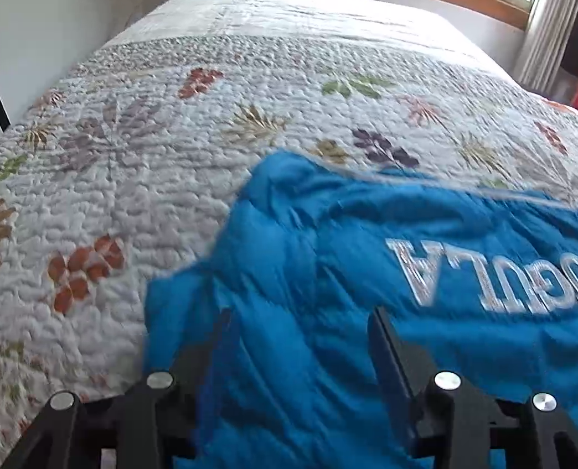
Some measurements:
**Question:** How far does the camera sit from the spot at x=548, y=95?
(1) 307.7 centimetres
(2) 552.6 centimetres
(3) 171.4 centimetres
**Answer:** 3

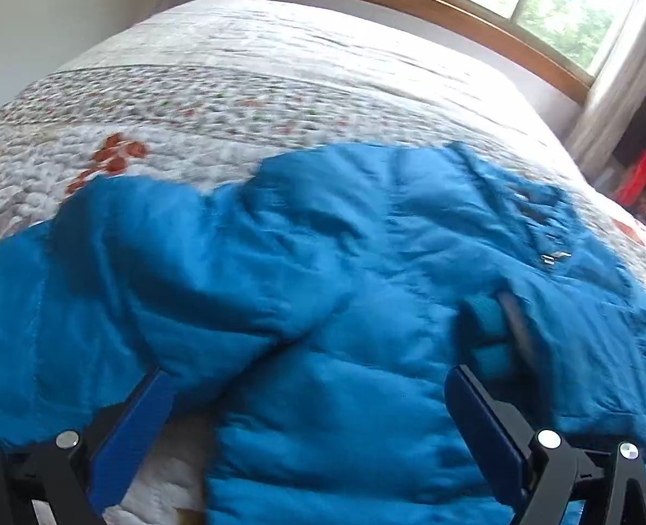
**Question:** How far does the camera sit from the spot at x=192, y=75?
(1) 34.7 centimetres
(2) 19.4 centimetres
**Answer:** 1

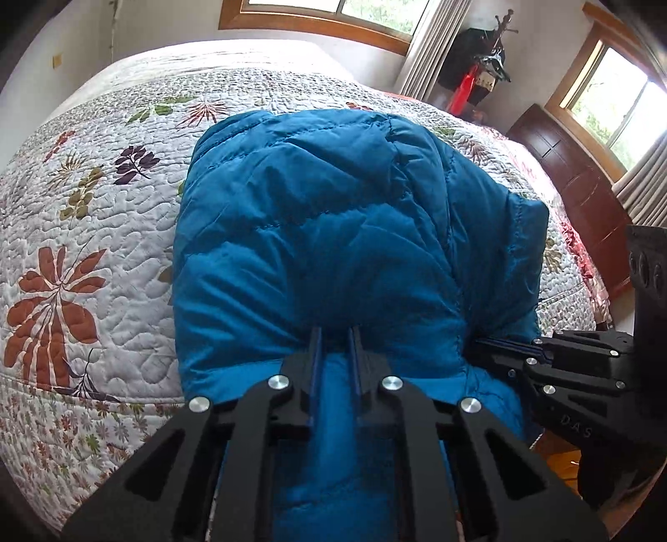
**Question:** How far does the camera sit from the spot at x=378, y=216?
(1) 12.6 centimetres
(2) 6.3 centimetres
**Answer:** 1

